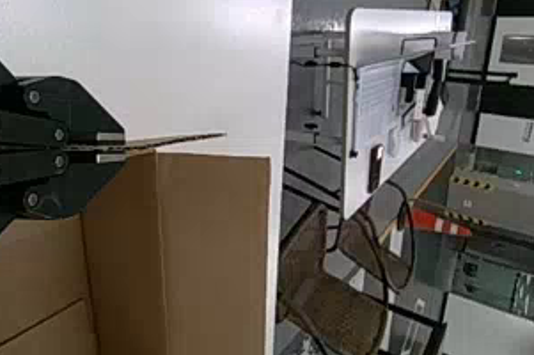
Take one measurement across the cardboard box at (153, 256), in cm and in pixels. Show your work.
Real span ≈ 15.0 cm
Edges: (87, 256), (267, 256)
Span in pixels = 267 - 87 = 180 px
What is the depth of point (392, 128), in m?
1.353
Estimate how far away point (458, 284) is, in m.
8.169
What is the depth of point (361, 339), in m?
1.594
